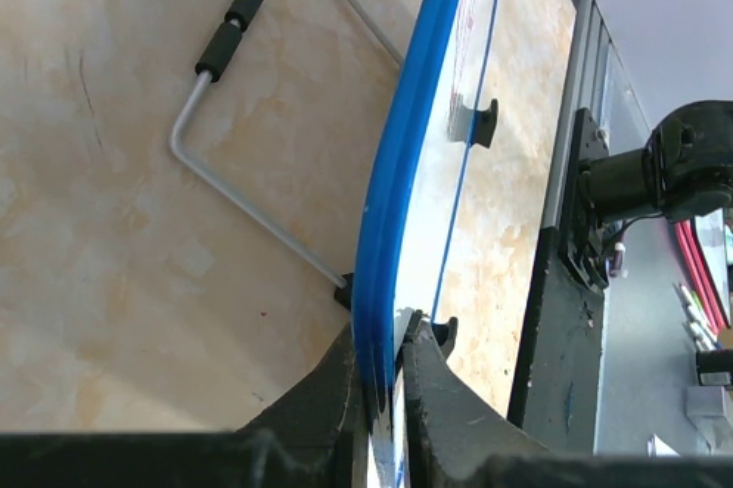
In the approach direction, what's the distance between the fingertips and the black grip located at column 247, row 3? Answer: 16.4 cm.
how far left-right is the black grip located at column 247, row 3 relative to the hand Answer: 6.1 cm to the left.
